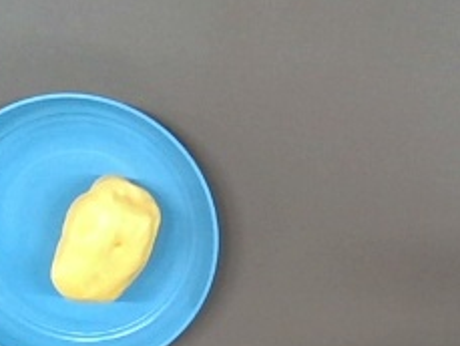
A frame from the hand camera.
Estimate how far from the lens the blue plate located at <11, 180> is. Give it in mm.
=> It's 544 millimetres away.
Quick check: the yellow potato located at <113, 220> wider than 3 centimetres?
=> yep
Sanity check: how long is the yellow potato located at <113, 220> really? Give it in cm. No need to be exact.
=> Probably 8 centimetres.
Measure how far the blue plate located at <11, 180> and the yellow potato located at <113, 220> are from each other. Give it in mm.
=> It's about 93 millimetres.
